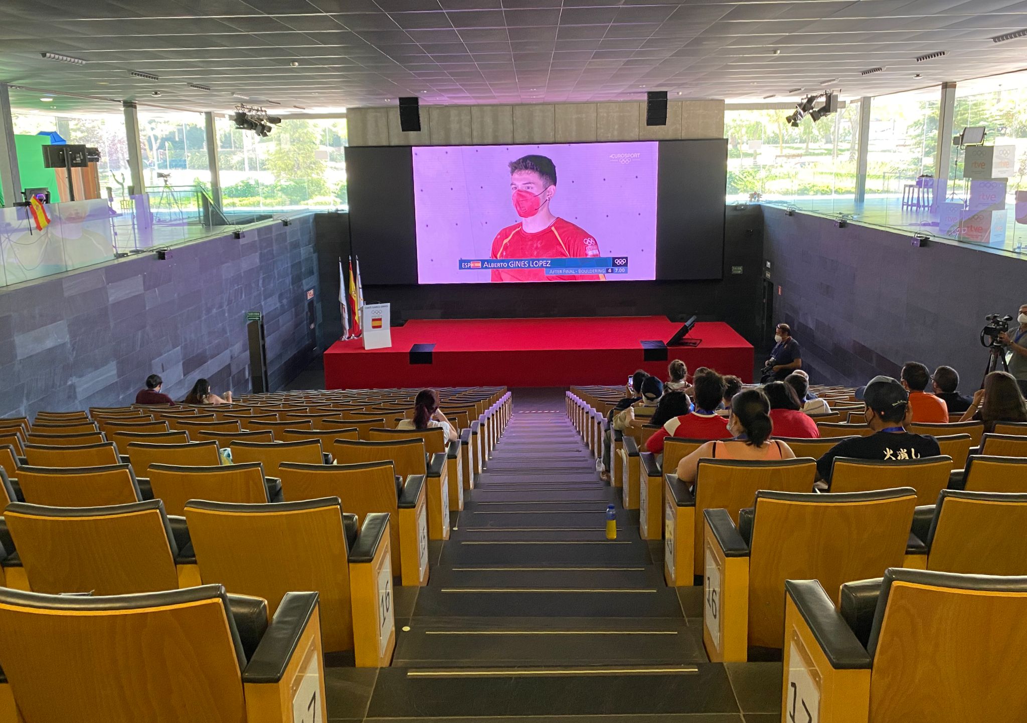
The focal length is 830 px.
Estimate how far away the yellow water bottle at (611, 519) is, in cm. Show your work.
Edges: (611, 503), (610, 539)
Real size ~ 21.3 cm
Size in the image = sqrt((611 - 610)**2 + (539 - 503)**2) = 36 px
Depth = focal length * real size / size in the image = 830 * 21.3 / 36 = 491.1 cm
